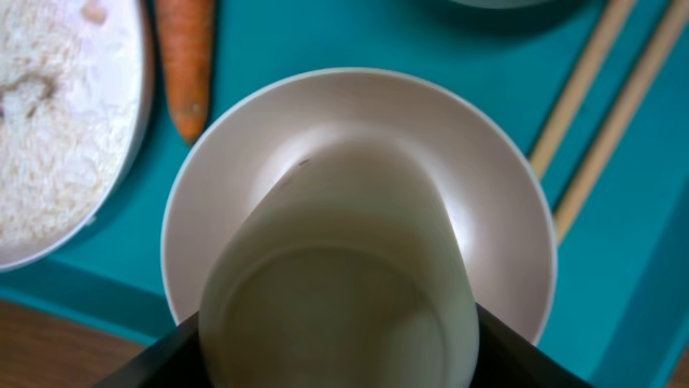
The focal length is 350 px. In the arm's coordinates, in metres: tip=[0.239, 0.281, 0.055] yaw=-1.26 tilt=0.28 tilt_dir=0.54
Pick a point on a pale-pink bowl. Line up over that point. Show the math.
Pale-pink bowl: at (355, 97)
Going straight down, the gripper lands at: (350, 250)
Gap right in the picture ≈ 0.002 m
Gap up in the picture ≈ 0.062 m
Picture right, in the arm's axes = (cos(yaw), sin(yaw)) = (cos(-1.26), sin(-1.26)) = (0.306, -0.952)
Picture up, in the arm's axes = (-sin(yaw), cos(yaw)) = (0.952, 0.306)
Move = gap right · picture right + gap up · picture up = 0.002 · (0.306, -0.952) + 0.062 · (0.952, 0.306) = (0.060, 0.017) m
Target = tip + move = (0.239, 0.281) + (0.060, 0.017) = (0.299, 0.298) m
Length of the move = √(0.060² + 0.017²) = 0.062 m
Lined up already (within 0.02 m)? 0.062 ≥ 0.02, so no
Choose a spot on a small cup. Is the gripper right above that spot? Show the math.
Small cup: at (339, 291)
Going straight down, the gripper lands at: (350, 250)
Gap right in the picture ≈ 0.001 m
Gap up in the picture ≈ 0.024 m (measured in the arm's xy plane; from this camera angle, the point appears below the landing spot)
Picture right, in the arm's axes = (cos(yaw), sin(yaw)) = (cos(-1.26), sin(-1.26)) = (0.306, -0.952)
Picture up, in the arm's axes = (-sin(yaw), cos(yaw)) = (0.952, 0.306)
Move = gap right · picture right + gap up · picture up = 0.001 · (0.306, -0.952) + 0.024 · (0.952, 0.306) = (0.023, 0.006) m
Target = tip + move = (0.239, 0.281) + (0.023, 0.006) = (0.262, 0.287) m
Length of the move = √(0.023² + 0.006²) = 0.024 m
Lined up (within 0.02 m)? 0.024 ≥ 0.02, so no
